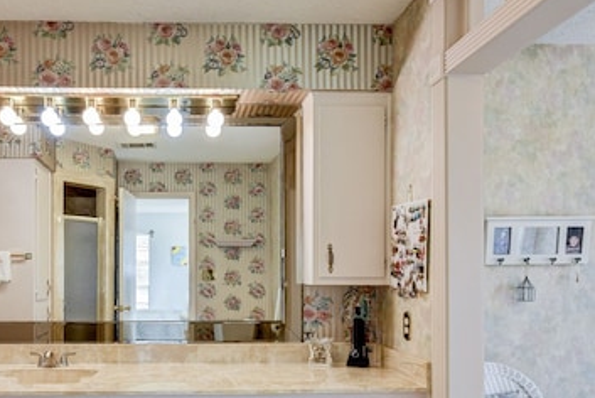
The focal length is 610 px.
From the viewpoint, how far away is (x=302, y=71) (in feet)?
9.92

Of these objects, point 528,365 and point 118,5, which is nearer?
point 118,5

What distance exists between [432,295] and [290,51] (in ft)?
4.36

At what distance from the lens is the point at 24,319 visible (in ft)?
9.60

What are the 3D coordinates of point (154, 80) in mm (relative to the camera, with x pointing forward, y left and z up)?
(2912, 683, 558)

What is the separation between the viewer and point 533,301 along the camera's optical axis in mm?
3359

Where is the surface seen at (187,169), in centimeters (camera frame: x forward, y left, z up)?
(315, 57, 15)

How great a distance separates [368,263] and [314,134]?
664 millimetres

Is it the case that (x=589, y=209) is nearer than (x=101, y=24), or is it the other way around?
(x=101, y=24)

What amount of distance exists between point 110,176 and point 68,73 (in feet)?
1.79

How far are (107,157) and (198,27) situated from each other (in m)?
0.79

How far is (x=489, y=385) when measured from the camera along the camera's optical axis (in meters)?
3.00

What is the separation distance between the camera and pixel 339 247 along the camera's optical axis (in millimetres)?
2940

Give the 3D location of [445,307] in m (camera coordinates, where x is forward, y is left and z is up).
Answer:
(2.46, -0.57, -0.43)

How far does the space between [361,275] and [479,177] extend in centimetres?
73

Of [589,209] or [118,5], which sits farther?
[589,209]

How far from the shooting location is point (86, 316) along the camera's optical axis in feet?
9.78

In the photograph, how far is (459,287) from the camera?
246cm

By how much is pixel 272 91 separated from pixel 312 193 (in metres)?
0.52

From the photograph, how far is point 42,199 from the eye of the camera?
3023 millimetres

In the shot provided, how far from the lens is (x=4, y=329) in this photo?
114 inches
